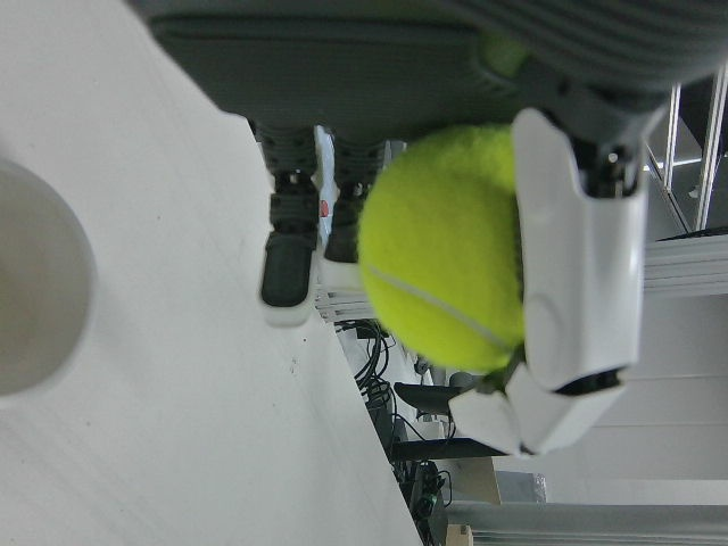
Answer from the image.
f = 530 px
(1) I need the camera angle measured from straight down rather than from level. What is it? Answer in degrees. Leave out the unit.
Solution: 73
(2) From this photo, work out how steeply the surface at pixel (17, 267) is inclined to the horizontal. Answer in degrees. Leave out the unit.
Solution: 88
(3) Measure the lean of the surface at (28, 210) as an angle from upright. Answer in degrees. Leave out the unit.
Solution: 9
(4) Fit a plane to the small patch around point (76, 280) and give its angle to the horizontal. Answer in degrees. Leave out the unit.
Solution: 89
